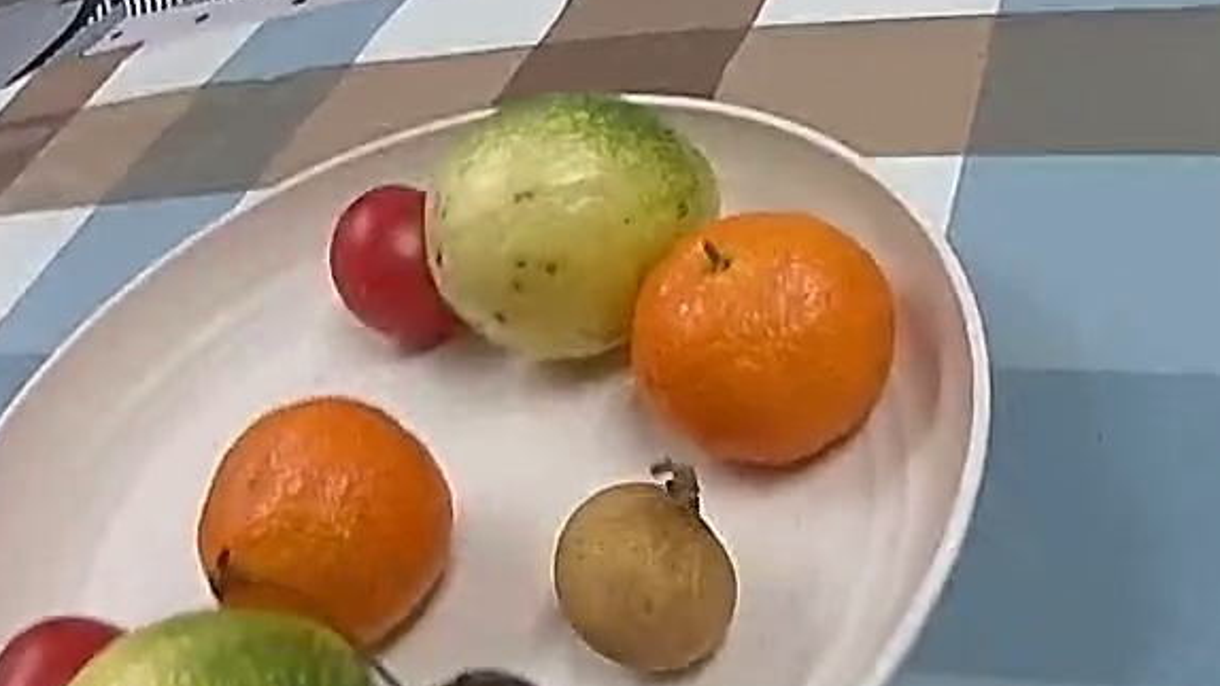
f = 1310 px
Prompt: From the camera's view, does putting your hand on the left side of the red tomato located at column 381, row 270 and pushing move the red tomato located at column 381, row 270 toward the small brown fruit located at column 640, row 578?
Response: Yes

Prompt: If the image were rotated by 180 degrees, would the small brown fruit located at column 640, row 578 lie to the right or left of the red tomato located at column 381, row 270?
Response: Left

